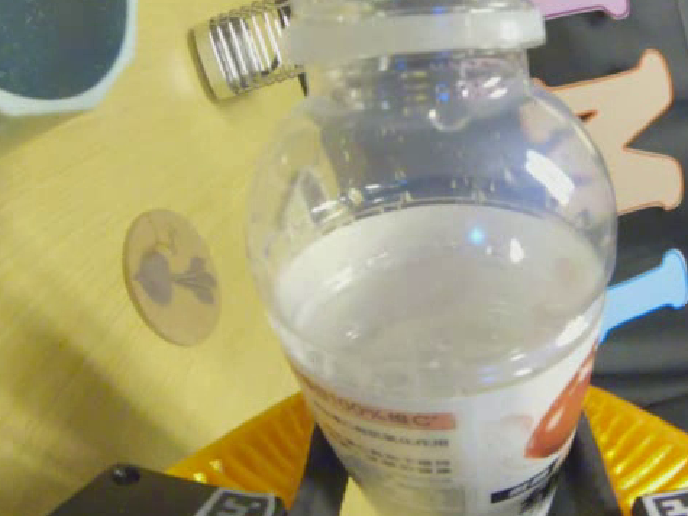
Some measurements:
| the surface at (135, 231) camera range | 22 centimetres |
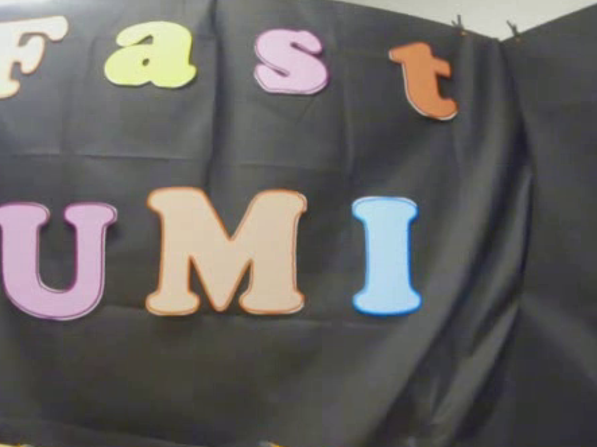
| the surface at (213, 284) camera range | 92 centimetres |
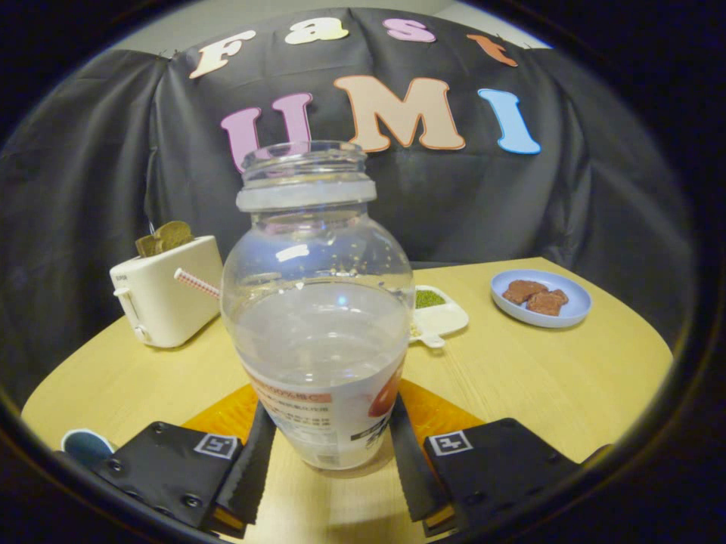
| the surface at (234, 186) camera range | 64 centimetres |
